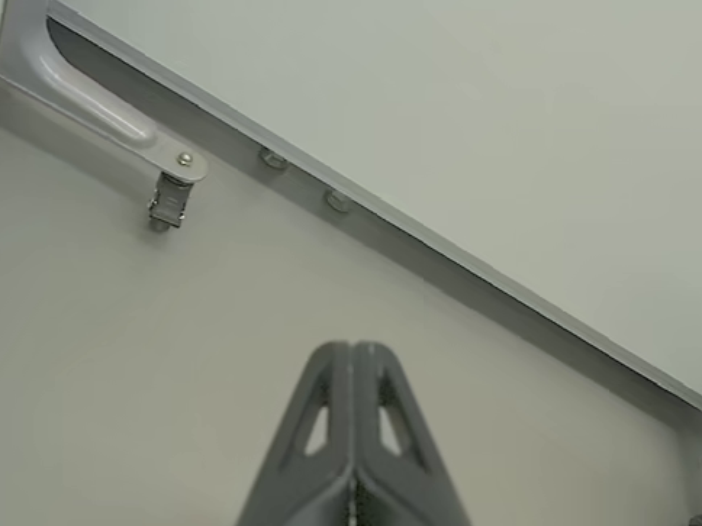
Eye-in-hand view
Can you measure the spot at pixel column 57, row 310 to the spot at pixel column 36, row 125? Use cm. ~26.5 cm
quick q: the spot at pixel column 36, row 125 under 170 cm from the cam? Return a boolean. True
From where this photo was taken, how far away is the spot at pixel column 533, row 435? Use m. ~0.851 m
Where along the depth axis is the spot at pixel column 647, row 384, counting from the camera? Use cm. ~106.1 cm
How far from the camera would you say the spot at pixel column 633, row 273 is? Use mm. ~870 mm
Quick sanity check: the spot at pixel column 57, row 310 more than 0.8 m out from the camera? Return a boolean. False
